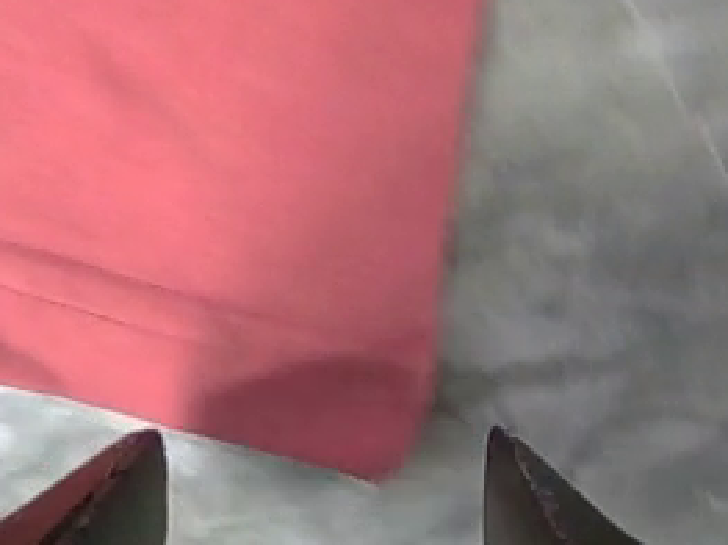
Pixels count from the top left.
Q1. In terms of depth, which comes first from the camera: the spot at pixel (192,383) or the spot at pixel (726,114)? Reply in plain English.
A1. The spot at pixel (726,114) is the nearer one.

Q2. What's the camera's distance to the spot at pixel (488,31)? Reply in plain English.
A2. The camera is 14.0 centimetres from the spot at pixel (488,31).

Q3. Please report the distance between the lens and the spot at pixel (208,338). Reply in plain English.
A3. The camera is 15.8 centimetres from the spot at pixel (208,338).

Q4. Less than 7 centimetres from the camera: is that where the spot at pixel (615,48) is? (Y/N)
A4. N.

Q5. Along the viewing direction, how far away is the spot at pixel (394,336)? Reply in plain English.
A5. Around 15.4 centimetres.

Q6. More than 8 centimetres between the camera and the spot at pixel (125,128)? (Y/N)
A6. Y.

Q7. Quick check: how far is the spot at pixel (488,31) from the spot at pixel (615,48)? Reply in plain English.
A7. I'd say 1.6 centimetres.

